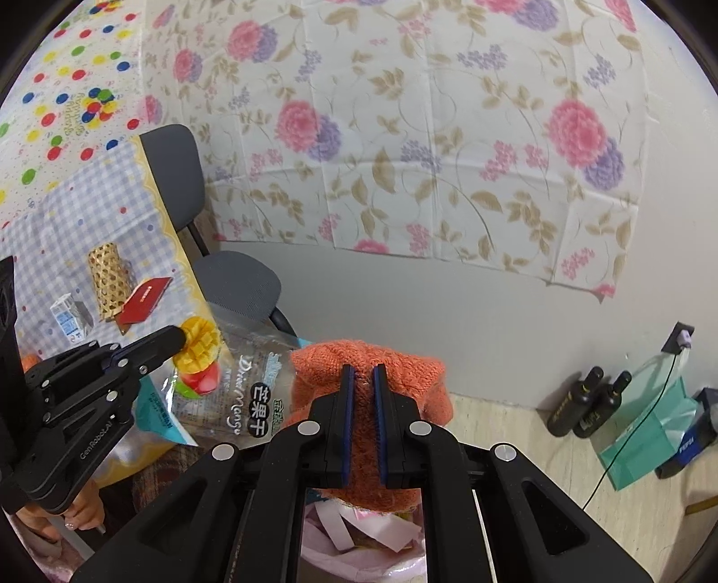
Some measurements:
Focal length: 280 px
The flat red packet at (146, 301) lies at roughly 40.8 centimetres from the camera.
Along the camera's viewing axis, the spot at (169, 258) is 52.0 centimetres out.
The depth at the spot at (328, 518) is 34.5 centimetres.
The distance from the camera to the spot at (496, 410) is 67.2 centimetres.
Between the spot at (191, 154) and the spot at (565, 241), the one that lies farther from the camera is the spot at (191, 154).
The vector from the flat red packet at (146, 301) to the spot at (565, 241) has a length of 77.1 centimetres.
The distance from the camera to the spot at (389, 247) is 54.5 centimetres.
The depth at the spot at (253, 180) is 57.7 centimetres.
